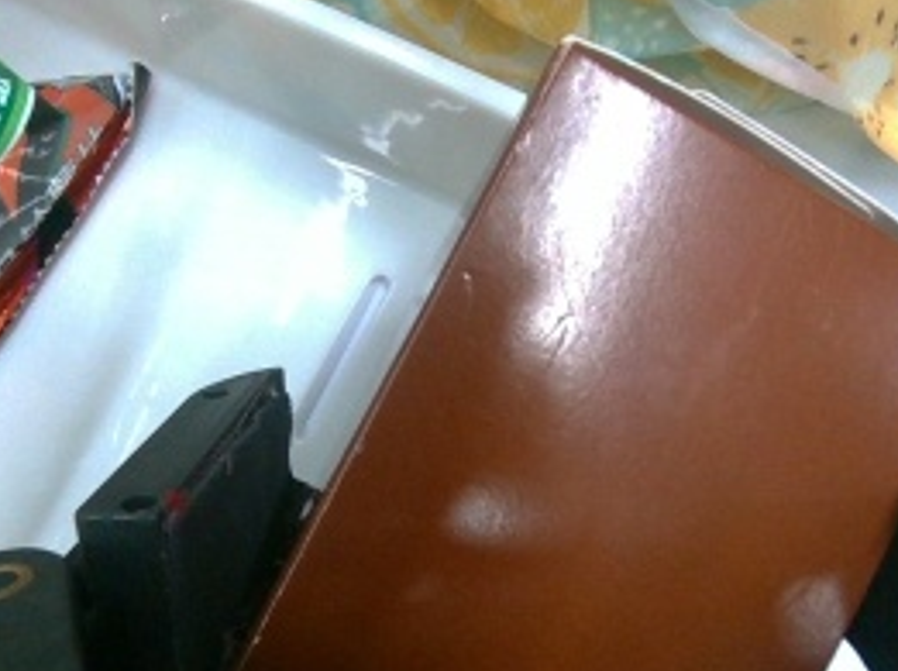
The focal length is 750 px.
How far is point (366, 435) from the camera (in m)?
0.066
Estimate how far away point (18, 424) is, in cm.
14.4
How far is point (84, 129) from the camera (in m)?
0.133
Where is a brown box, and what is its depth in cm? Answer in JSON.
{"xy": [600, 486], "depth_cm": 6.7}
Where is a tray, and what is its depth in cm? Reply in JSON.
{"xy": [256, 208], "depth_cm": 15.2}
